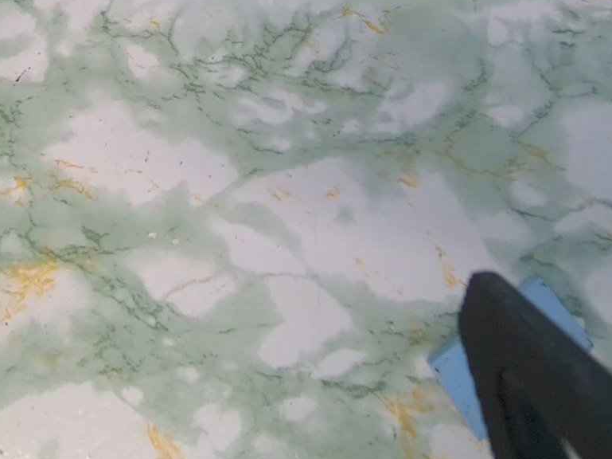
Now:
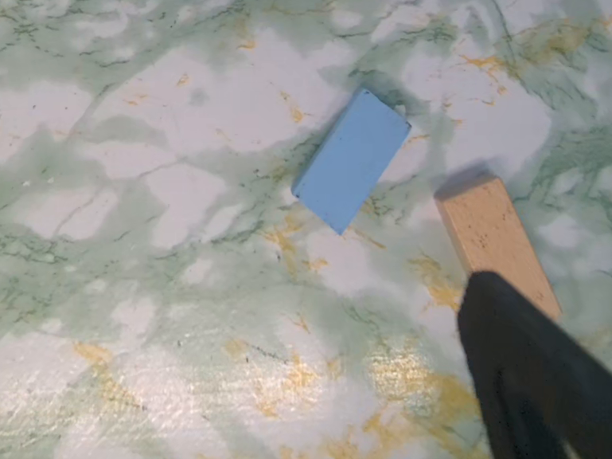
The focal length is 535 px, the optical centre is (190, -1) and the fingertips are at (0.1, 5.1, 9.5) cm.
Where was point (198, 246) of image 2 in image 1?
[306, 380]
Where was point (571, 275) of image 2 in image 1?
out of view
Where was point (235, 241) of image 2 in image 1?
[349, 392]
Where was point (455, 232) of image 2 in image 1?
out of view
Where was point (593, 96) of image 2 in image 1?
out of view
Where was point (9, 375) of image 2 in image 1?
[75, 428]
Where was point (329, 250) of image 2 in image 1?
[458, 455]
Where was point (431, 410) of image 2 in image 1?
out of view
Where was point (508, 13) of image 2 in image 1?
out of view
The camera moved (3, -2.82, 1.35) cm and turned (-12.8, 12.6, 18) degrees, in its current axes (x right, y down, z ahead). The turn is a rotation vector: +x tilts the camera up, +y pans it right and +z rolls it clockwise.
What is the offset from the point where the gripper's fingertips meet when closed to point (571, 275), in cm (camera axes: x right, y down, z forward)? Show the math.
Match in image 1: out of view, so can't triangulate
Depth by eye: about 25.3 cm
Right of the camera: about 18.0 cm
Down from the camera: about 12.2 cm
From the fingertips = (right, down, depth) - fingertips = (18.0, 12.2, 25.3) - (0.1, 5.1, 9.5) = (17.9, 7.1, 15.8) cm
Is that point where the fingertips would close? no
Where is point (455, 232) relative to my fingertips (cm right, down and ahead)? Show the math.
Match in image 1: out of view, so can't triangulate
Depth by eye: about 24.9 cm
Right of the camera: about 12.3 cm
Down from the camera: about 10.1 cm
From the fingertips = (right, down, depth) - fingertips = (12.3, 10.1, 24.9) - (0.1, 5.1, 9.5) = (12.2, 5.0, 15.4) cm
Is that point where the fingertips would close? no
